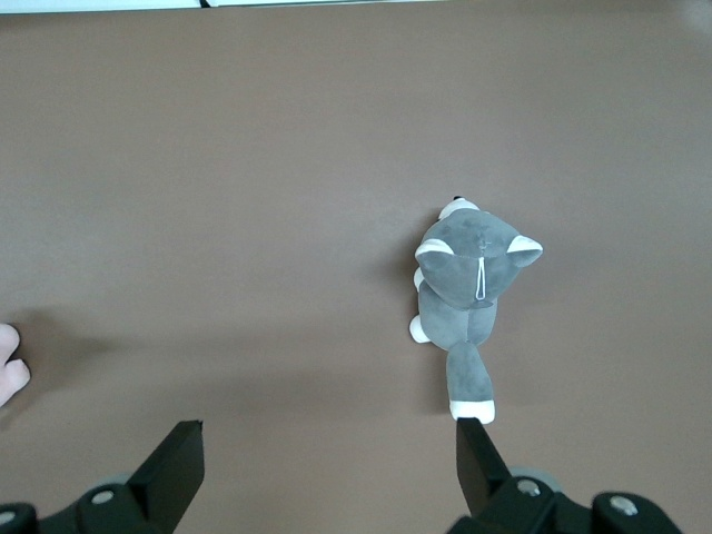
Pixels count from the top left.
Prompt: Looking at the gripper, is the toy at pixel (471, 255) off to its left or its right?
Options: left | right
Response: right

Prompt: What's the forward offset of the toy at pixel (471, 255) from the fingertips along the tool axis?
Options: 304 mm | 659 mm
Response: 304 mm

